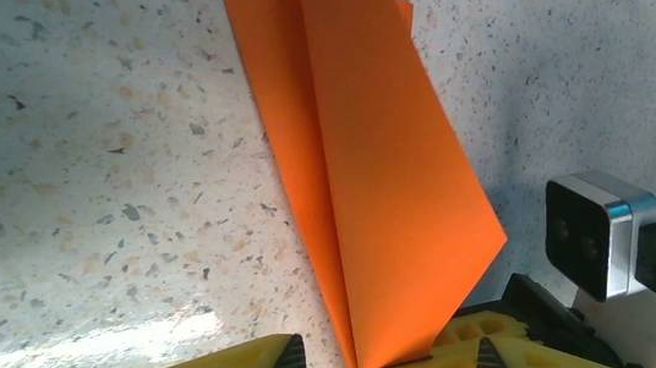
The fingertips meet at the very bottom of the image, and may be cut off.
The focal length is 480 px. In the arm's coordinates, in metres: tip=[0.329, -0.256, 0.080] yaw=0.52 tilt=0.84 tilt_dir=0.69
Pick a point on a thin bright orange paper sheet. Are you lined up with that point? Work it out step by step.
Thin bright orange paper sheet: at (402, 232)
Where the gripper would land, going straight down: (214, 247)
Offset right in the picture: about 0.044 m
Offset up in the picture: about 0.000 m
Picture right, in the arm's axes = (cos(yaw), sin(yaw)) = (cos(0.52), sin(0.52)) = (0.868, 0.497)
Picture up, in the arm's axes = (-sin(yaw), cos(yaw)) = (-0.497, 0.868)
Move = offset right * picture right + offset up * picture up = 0.044 * (0.868, 0.497) + 0.000 * (-0.497, 0.868) = (0.038, 0.022) m
Goal = tip + move = (0.329, -0.256) + (0.038, 0.022) = (0.367, -0.234) m
Length of the move = sqrt(0.038^2 + 0.022^2) = 0.044 m
Lined up (within 0.02 m)? 0.044 >= 0.02, so no
